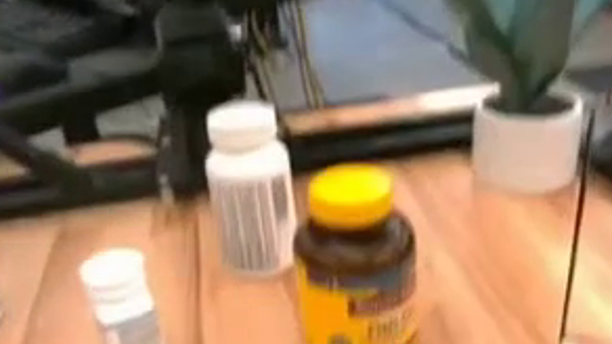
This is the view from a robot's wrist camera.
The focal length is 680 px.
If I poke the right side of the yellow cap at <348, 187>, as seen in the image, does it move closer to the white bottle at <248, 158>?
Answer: yes
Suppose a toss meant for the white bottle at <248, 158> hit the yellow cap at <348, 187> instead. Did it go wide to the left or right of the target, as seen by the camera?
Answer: right
